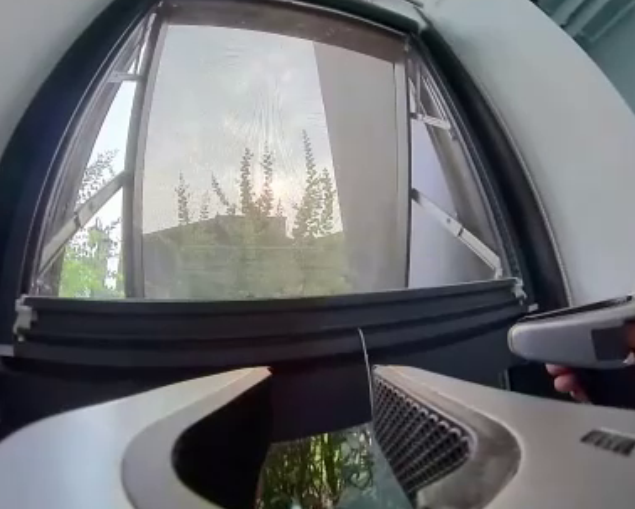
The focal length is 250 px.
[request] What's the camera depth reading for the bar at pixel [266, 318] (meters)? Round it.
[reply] ~0.23 m
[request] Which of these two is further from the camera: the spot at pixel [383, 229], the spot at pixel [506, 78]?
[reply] the spot at pixel [383, 229]
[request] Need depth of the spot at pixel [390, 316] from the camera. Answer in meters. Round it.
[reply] ~0.26 m
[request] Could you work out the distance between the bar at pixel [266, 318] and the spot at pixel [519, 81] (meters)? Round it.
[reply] ~0.63 m
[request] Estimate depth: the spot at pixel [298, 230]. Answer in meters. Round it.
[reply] ~0.61 m
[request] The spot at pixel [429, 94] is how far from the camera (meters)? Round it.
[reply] ~0.56 m
